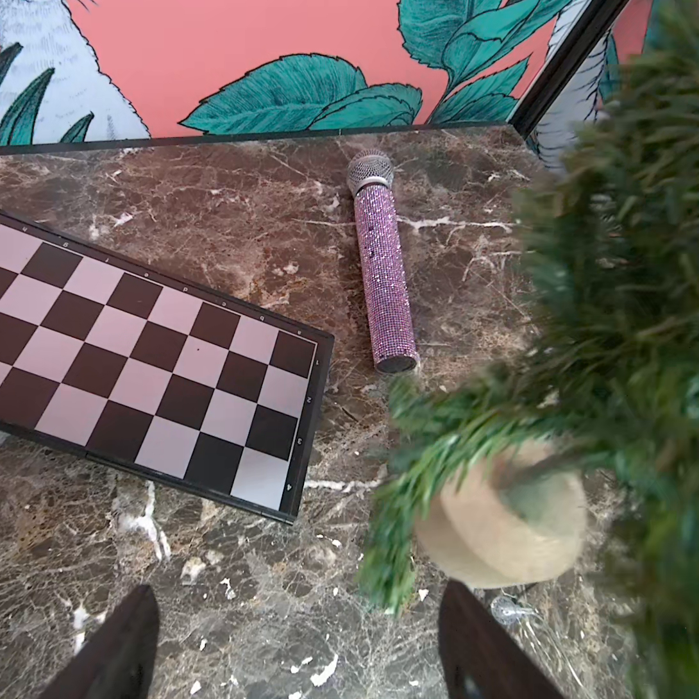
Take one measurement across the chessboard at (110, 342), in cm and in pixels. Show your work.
Real size ~ 14.3 cm
Edges: (73, 453), (138, 263)
Apparent size = sqrt((138 - 73)**2 + (453 - 263)**2) = 201 px
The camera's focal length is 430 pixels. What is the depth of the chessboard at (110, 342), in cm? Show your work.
Distance from the camera = focal length * real size / apparent size = 430 * 14.3 / 201 = 30.6 cm
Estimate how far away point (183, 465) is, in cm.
27.9
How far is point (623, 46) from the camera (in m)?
0.576
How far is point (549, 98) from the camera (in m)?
0.663
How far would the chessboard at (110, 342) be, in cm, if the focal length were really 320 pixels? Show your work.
Distance from the camera = focal length * real size / apparent size = 320 * 14.3 / 201 = 22.8 cm
